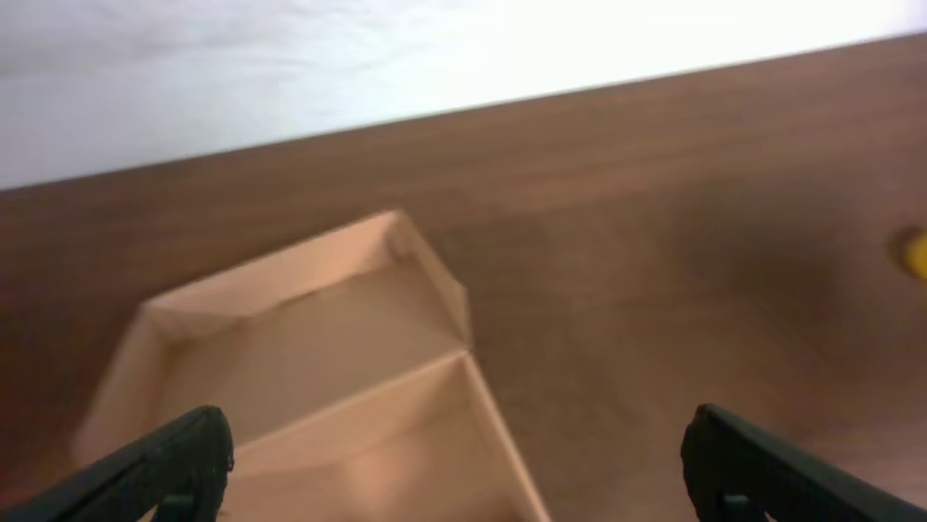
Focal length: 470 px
(1) gripper to the box at (339, 429): go left or go right?
Options: left | right
Solution: left
(2) If the end effector travels 100 mm straight along where it's pointed, does it stop short of the box at (339, 429)?
Options: Yes | No
Solution: Yes
(3) What vertical correction in the tool frame aligns the tool tip with the box at (339, 429)?
Options: down: 154 mm | up: 154 mm
Solution: down: 154 mm
